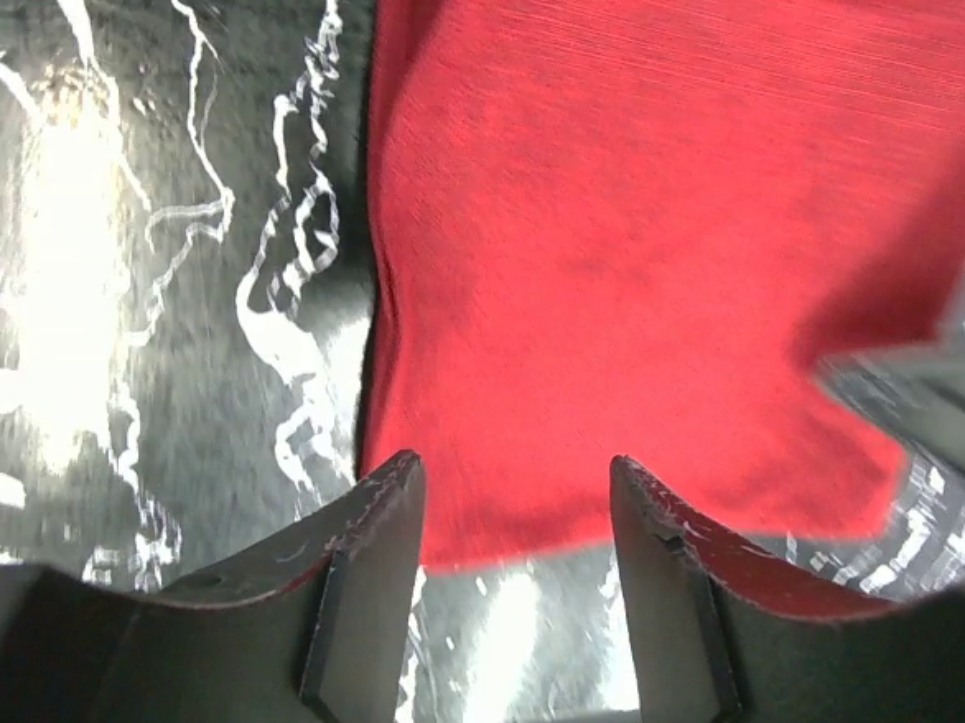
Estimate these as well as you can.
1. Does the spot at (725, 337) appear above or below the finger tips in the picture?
above
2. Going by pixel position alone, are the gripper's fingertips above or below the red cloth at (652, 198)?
below
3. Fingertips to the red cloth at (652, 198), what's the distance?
11.8 cm
